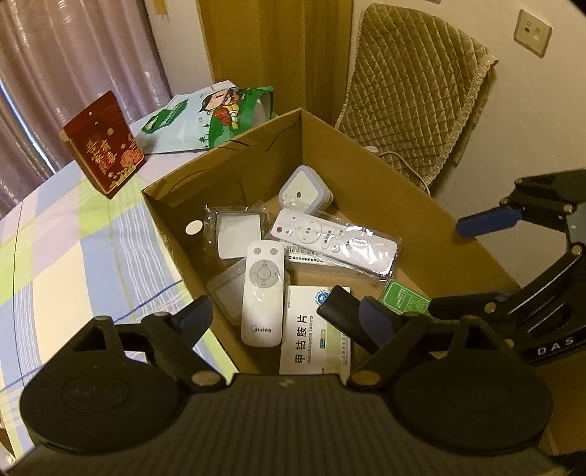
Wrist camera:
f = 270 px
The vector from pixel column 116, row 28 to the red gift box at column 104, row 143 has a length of 1.064 m.
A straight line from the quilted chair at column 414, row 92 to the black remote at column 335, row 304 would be 0.642 m long.
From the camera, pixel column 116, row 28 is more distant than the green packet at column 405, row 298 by 0.571 m.
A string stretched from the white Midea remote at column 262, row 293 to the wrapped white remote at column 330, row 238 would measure 0.097 m.
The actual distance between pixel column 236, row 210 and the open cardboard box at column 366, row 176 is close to 0.158 m.
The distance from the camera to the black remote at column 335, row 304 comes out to 0.266 m.
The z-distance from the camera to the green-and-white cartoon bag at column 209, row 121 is 0.434 m.
